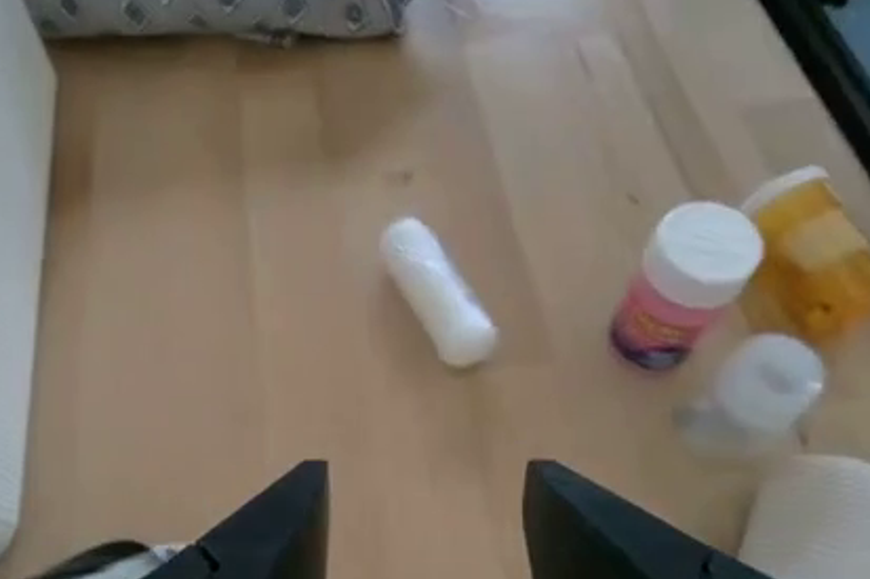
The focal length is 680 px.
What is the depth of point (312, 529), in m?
0.087
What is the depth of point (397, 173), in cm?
39.5
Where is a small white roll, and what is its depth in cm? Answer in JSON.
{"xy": [456, 323], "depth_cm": 31.6}
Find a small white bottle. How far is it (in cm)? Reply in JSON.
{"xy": [765, 390], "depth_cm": 25.2}
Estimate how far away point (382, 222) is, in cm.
37.9
